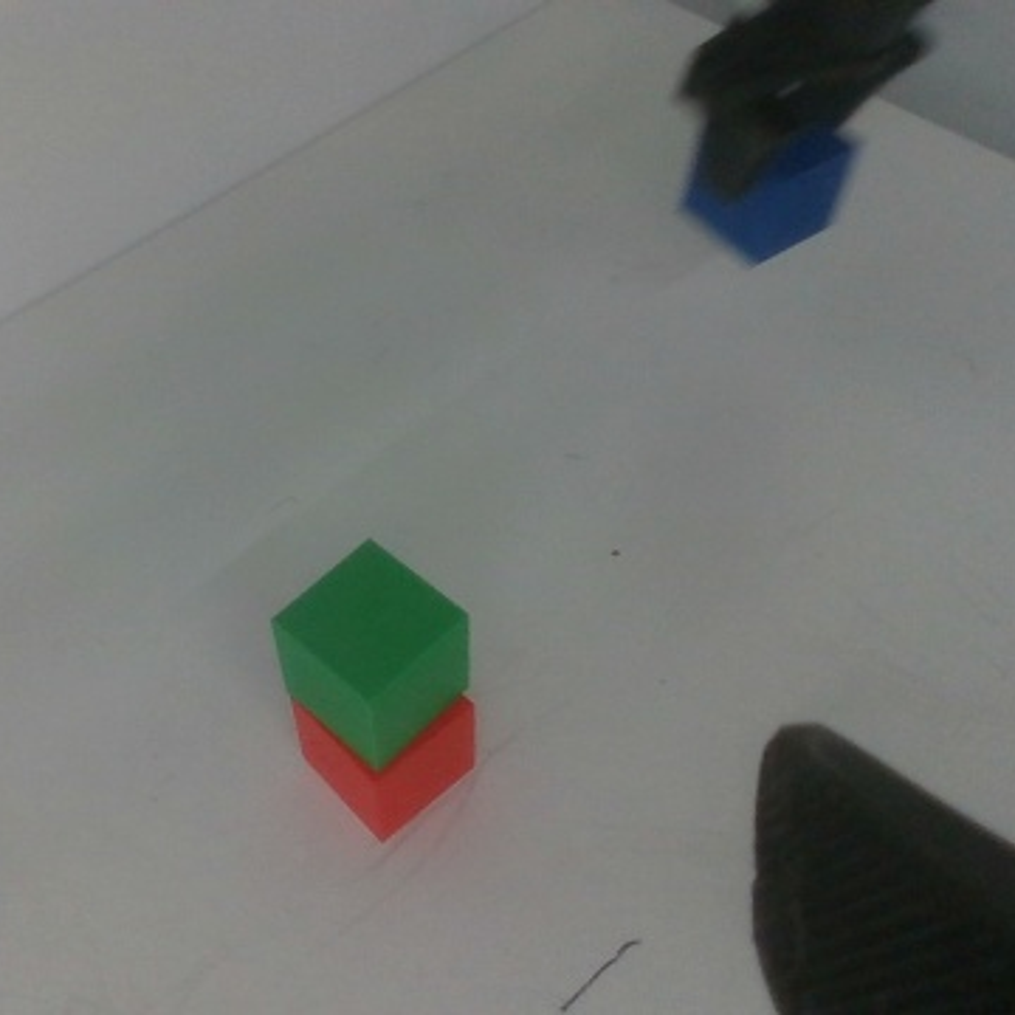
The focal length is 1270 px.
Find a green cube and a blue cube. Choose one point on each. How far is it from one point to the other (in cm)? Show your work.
Green cube: at (373, 632), depth ≈ 45.0 cm
Blue cube: at (779, 212), depth ≈ 54.6 cm
Difference across the image ≈ 24.4 cm
Depth difference = 54.6 - 45.0 = 9.6 cm
Total distance = sqrt(difference across the image^2 + depth difference^2) = sqrt(24.4^2 + 9.6^2) = 26.2 cm
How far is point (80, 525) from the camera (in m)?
0.642
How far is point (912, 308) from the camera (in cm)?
67.5
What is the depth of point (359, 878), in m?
0.505
